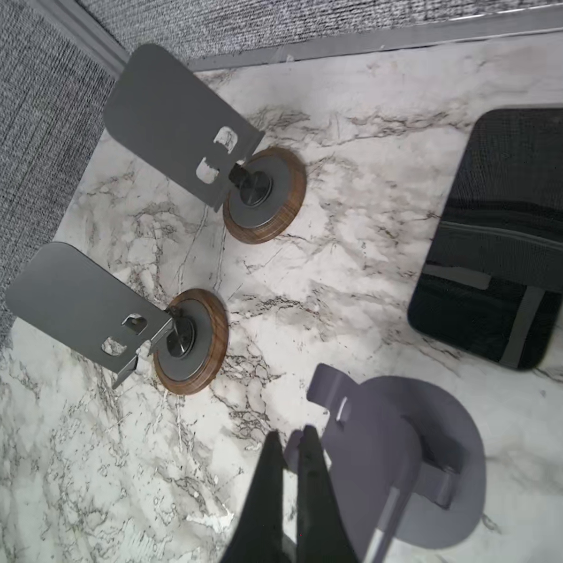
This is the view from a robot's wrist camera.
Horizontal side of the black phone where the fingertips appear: left
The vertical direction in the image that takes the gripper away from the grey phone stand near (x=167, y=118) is down.
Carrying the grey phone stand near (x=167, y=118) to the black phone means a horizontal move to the right in the frame.
